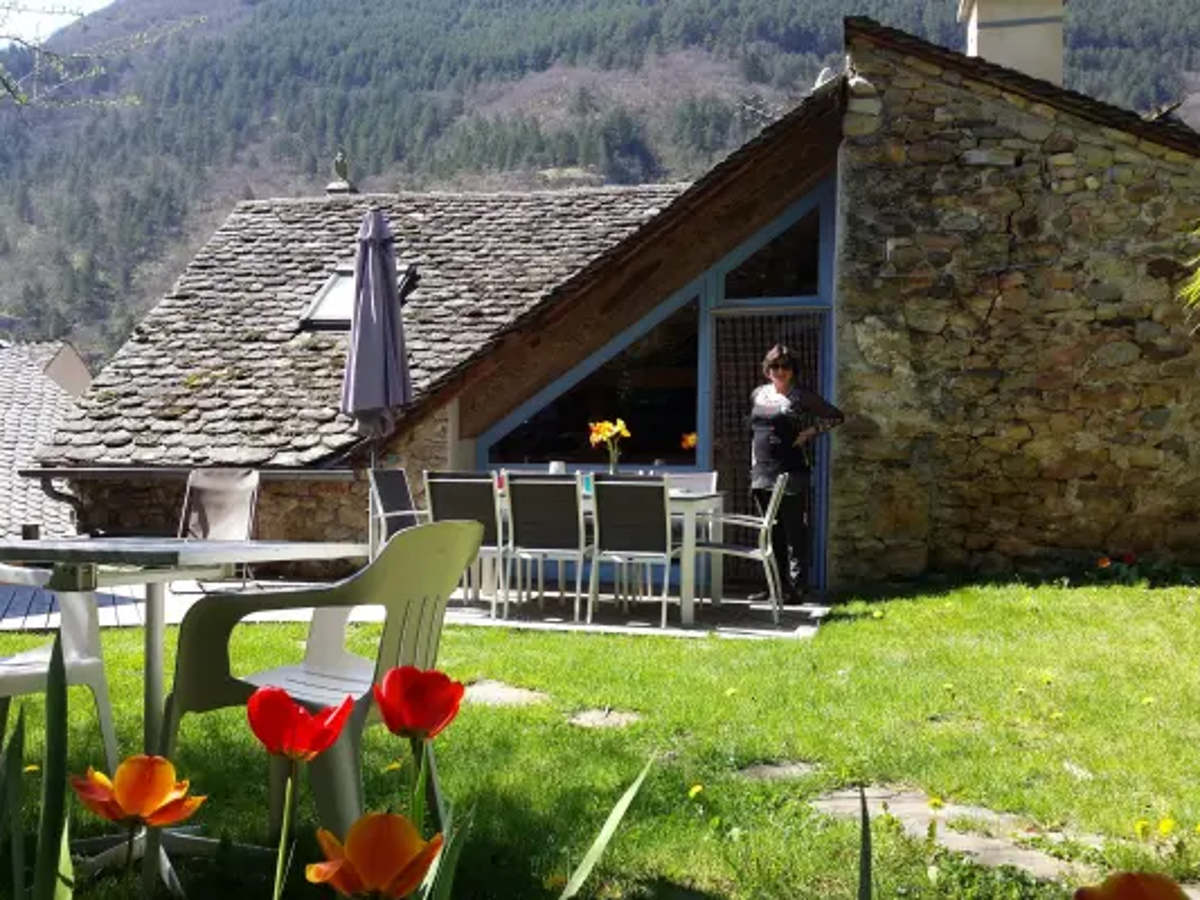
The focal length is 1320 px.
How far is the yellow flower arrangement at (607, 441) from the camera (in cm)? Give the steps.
Opposite edges: (610, 420), (611, 473)
Actual size ≈ 35.4 cm
Apparent size = √((611 − 610)² + (473 − 420)²) = 53 px
Distance = focal length × actual size / apparent size = 1320 × 35.4 / 53 = 881.7 cm
